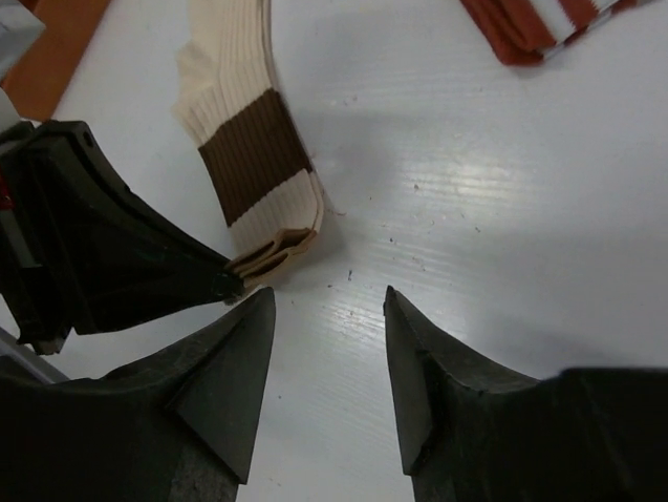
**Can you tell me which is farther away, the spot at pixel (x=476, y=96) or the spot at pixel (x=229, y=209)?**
The spot at pixel (x=229, y=209).

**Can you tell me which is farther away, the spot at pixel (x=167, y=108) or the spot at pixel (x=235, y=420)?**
The spot at pixel (x=167, y=108).

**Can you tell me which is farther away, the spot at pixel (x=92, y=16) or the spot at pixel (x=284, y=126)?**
The spot at pixel (x=92, y=16).

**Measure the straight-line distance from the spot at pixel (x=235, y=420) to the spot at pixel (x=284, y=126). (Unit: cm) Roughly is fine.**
21 centimetres.

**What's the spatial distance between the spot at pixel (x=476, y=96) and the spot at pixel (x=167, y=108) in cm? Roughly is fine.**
26 centimetres.

